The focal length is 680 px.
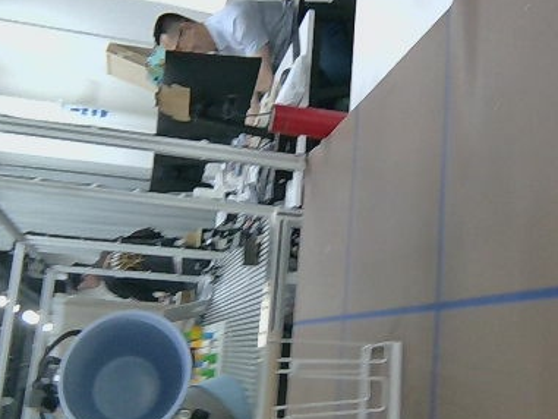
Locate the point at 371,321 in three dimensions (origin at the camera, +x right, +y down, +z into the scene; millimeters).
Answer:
(150, 182, 1084)

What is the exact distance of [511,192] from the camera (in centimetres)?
70.8

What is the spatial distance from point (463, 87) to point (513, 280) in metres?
0.283

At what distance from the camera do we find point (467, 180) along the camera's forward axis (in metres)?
0.808

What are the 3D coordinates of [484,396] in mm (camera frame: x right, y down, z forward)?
(223, 204, 714)

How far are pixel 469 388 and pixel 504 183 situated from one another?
235 mm

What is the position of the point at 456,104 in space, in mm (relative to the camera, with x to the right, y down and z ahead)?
(230, -136, 862)

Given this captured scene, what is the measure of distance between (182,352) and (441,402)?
0.322 m

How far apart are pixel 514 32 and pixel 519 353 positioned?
354 mm

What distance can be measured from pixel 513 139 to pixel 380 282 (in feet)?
1.333

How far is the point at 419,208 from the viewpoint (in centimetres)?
93.8

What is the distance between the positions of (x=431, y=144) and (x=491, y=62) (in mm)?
168

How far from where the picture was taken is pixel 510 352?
671mm

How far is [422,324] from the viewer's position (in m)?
0.883

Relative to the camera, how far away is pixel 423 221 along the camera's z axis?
0.917m

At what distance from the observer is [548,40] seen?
67.1 cm

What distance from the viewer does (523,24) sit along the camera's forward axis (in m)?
0.723

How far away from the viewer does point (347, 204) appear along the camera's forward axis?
128.0 cm
